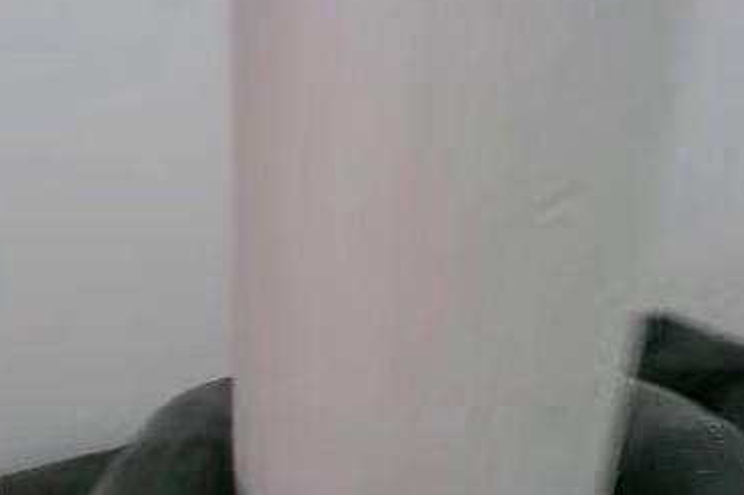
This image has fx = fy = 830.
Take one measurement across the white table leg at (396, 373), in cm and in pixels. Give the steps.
True size ≈ 3.3 cm
Opposite edges: (235, 373), (627, 373)
Size in the image = 627 − 235 = 392 px
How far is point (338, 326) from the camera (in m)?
0.061
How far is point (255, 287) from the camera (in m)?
0.066
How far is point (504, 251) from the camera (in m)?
0.058
